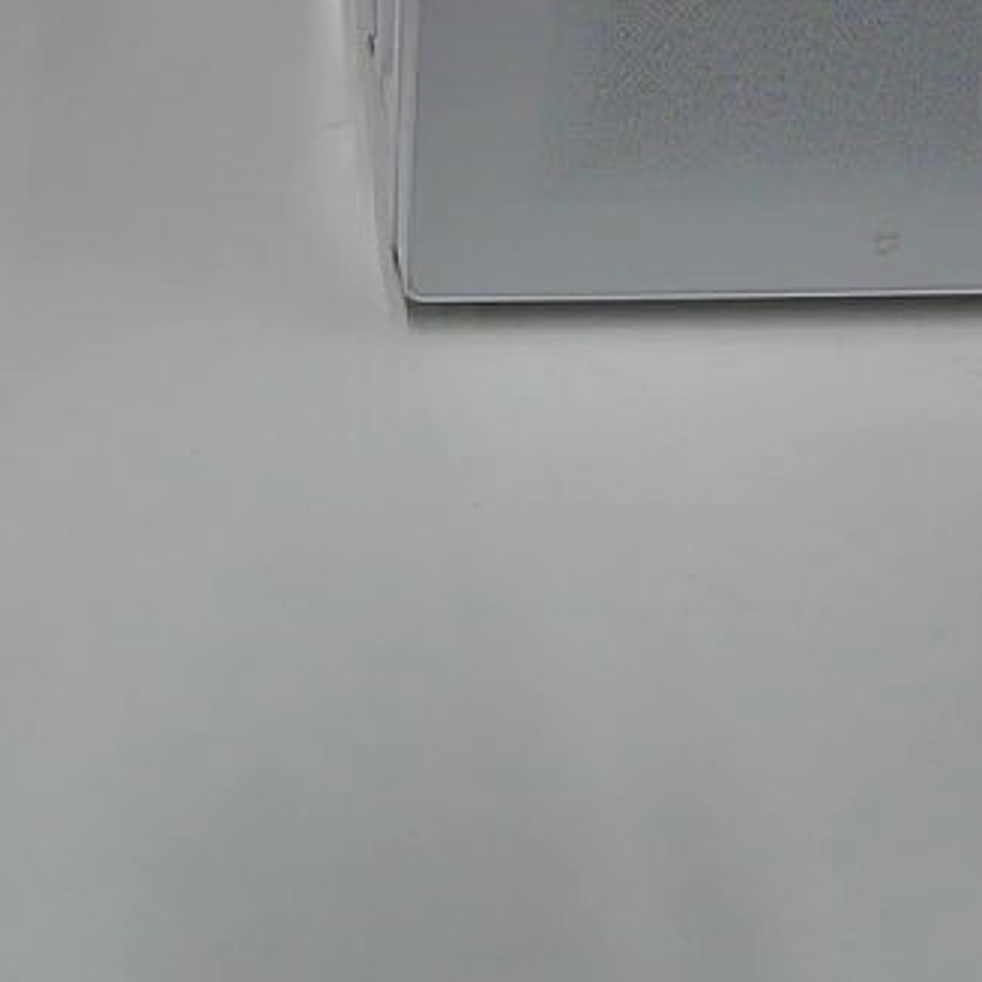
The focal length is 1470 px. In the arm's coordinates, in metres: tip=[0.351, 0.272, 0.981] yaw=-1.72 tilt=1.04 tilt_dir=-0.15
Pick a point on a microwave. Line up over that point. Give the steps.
Microwave: pixel (887, 76)
Where the gripper would land: below the picture
Error right in the picture: about 0.130 m
Error up in the picture: about 0.345 m
Picture right, in the arm's axes = (cos(yaw), sin(yaw)) = (cos(-1.72), sin(-1.72)) = (-0.149, -0.989)
Picture up, in the arm's axes = (-sin(yaw), cos(yaw)) = (0.989, -0.149)
Move = error right * picture right + error up * picture up = 0.130 * (-0.149, -0.989) + 0.345 * (0.989, -0.149) = (0.322, -0.180) m
New position = tip + move = (0.351, 0.272) + (0.322, -0.180) = (0.673, 0.092) m
Length of the move = sqrt(0.322^2 + (-0.180)^2) = 0.369 m
Lined up to begin with (within 0.02 m)? 0.369 >= 0.02, so no
